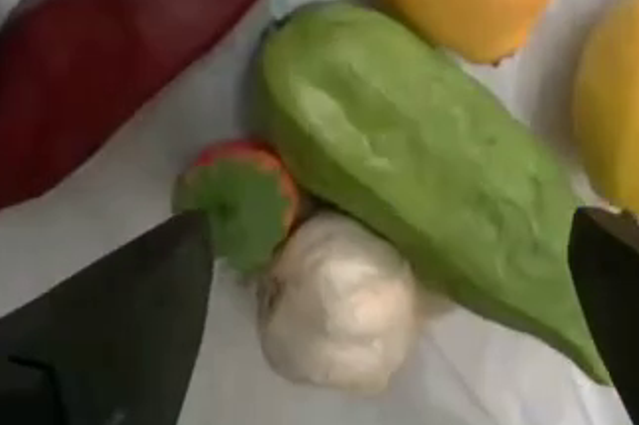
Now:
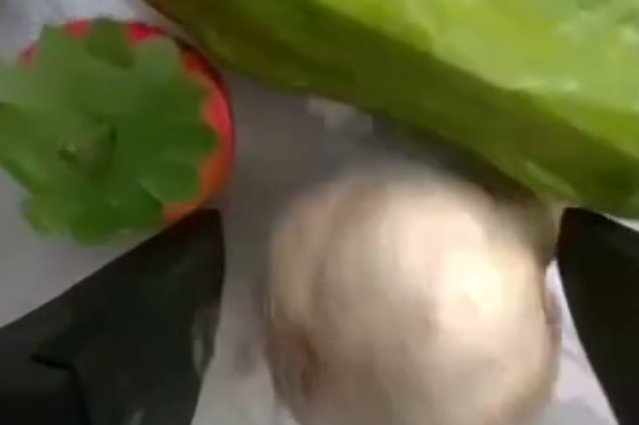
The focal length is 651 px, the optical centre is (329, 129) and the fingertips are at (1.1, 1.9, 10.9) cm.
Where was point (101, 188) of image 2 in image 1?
[227, 224]
